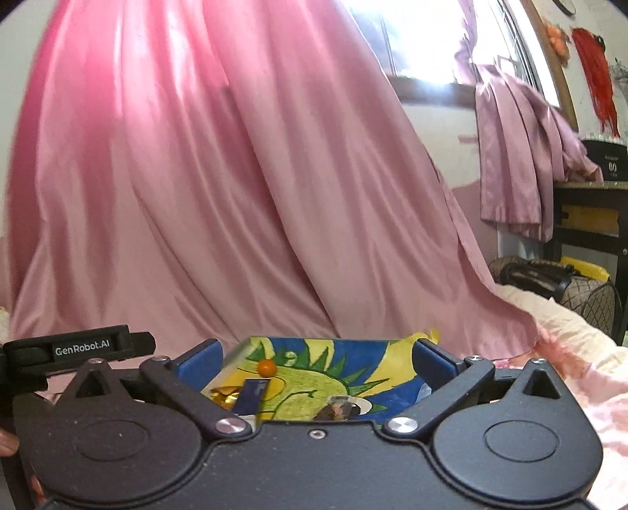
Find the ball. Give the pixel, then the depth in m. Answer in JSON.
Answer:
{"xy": [267, 367], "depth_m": 0.477}

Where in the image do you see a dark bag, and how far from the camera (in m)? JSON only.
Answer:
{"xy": [537, 275], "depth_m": 0.519}

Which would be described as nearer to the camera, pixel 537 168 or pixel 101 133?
pixel 101 133

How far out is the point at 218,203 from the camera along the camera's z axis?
570mm

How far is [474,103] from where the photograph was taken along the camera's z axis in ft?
2.130

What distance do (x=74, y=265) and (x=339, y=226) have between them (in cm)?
59.3

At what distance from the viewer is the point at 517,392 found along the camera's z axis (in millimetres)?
61

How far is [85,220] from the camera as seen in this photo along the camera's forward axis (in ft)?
1.648

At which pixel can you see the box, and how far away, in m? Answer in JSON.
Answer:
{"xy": [236, 355], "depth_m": 0.524}

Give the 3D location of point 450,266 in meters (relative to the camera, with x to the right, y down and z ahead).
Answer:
(0.265, -0.008, 0.543)

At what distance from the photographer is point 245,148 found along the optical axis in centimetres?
57.0

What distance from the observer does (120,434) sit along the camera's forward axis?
0.146 feet

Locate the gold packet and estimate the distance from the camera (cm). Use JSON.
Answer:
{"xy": [224, 393], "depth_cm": 42.6}

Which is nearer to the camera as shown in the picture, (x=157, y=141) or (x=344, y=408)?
(x=344, y=408)

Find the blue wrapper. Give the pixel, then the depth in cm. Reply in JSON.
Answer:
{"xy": [251, 394], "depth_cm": 40.3}

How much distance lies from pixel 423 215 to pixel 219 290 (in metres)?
0.438

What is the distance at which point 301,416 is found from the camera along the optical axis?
0.372 metres

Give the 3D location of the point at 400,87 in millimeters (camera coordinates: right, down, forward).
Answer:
(216, -475, 631)

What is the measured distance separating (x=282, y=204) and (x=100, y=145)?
492 millimetres

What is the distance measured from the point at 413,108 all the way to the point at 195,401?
0.784 m

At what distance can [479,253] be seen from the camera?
0.512m

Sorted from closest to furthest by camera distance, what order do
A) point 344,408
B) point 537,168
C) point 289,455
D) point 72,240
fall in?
point 289,455 < point 344,408 < point 72,240 < point 537,168
